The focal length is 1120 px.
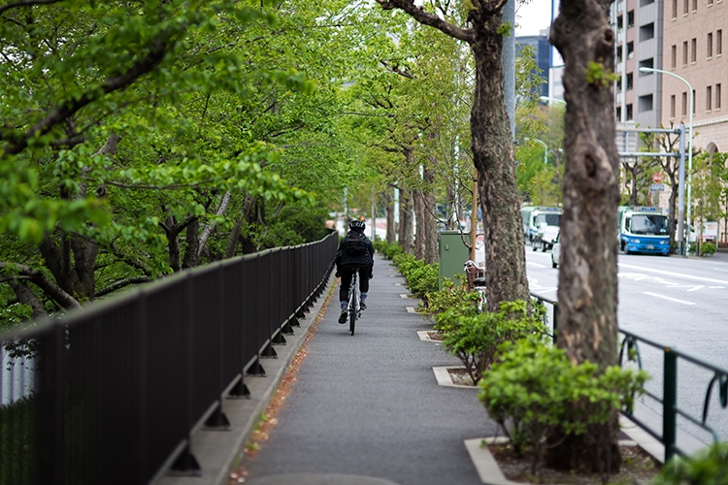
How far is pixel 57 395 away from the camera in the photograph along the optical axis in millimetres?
4547

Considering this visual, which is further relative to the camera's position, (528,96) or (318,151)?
(318,151)

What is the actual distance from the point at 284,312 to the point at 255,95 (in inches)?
248

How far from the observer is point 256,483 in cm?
676

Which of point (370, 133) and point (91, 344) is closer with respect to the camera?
point (91, 344)

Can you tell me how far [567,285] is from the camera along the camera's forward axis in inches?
280

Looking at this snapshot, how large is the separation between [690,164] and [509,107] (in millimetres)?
47509

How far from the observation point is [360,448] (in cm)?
788

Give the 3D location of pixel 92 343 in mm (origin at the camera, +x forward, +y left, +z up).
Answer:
(5070, 1223, -457)

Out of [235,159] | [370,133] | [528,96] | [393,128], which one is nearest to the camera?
[235,159]

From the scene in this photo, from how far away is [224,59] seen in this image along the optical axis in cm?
748

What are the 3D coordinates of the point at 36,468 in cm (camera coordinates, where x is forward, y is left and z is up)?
(450, 131, -91)

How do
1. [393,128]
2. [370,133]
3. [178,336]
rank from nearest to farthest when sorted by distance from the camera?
[178,336] → [393,128] → [370,133]

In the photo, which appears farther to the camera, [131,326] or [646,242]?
[646,242]

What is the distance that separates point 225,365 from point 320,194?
29.4 m

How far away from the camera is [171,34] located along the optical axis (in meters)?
7.04

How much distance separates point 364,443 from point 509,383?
1774 mm

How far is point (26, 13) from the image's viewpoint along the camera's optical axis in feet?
46.7

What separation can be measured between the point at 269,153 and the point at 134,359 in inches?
123

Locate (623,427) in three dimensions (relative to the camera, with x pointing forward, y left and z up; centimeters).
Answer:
(850, -196, -140)

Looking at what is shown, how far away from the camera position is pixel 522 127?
20.6 meters

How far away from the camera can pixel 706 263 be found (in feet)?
155

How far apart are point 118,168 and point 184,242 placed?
16046 mm
